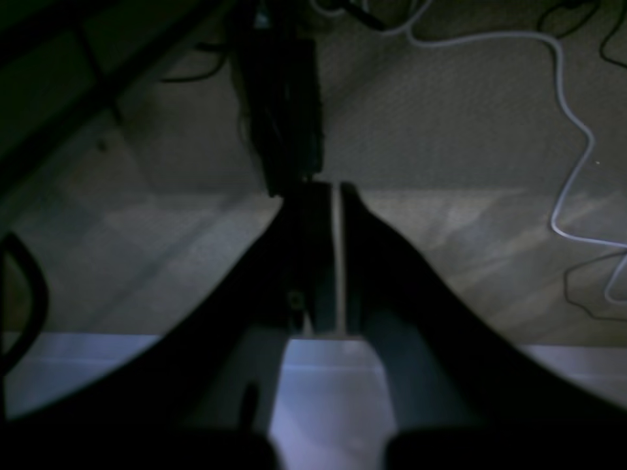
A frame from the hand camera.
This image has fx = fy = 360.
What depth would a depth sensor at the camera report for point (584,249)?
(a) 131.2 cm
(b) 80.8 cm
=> b
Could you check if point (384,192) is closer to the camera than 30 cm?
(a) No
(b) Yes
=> a
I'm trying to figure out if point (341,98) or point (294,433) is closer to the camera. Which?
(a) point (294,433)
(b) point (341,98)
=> b
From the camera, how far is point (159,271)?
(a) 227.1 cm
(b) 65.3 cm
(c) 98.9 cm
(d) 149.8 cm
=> c
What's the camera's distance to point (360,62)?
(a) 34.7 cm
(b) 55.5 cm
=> b
